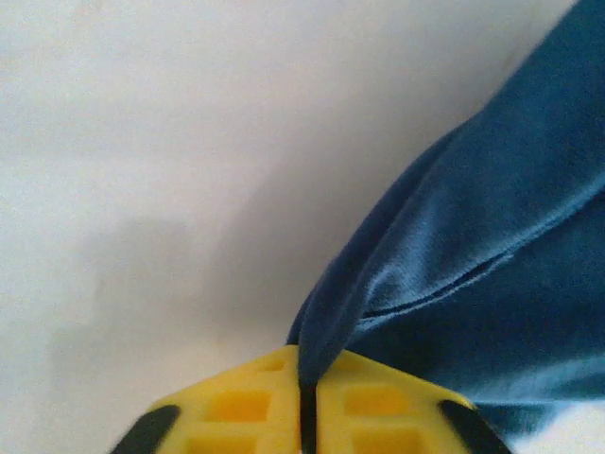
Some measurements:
The distance from the surface at (27, 96) to the shirt at (492, 265) is 6.7 inches.
The distance from the surface at (92, 378) to the surface at (564, 268) is 7.2 inches.
The distance from the surface at (556, 56) to the surface at (247, 209) is 6.0 inches.
The distance from the surface at (544, 341) to the surface at (251, 286) is 4.7 inches.
The camera's distance to the surface at (556, 56) comes out to 6.5 inches.
Looking through the camera, the shirt at (492, 265) is about 5.8 inches away.
In camera coordinates, the surface at (92, 378) has a depth of 4.5 inches.
Subtracting the depth of the surface at (27, 96) from that of the surface at (544, 341) gives 1.5 inches.
